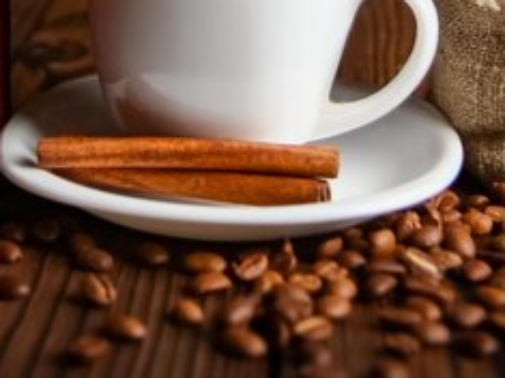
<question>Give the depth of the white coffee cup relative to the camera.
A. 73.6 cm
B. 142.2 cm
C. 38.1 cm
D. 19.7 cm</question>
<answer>A</answer>
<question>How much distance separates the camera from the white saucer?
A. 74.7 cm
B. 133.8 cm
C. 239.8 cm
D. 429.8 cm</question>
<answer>A</answer>
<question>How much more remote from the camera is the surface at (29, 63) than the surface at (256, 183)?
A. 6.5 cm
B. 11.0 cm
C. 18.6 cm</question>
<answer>C</answer>
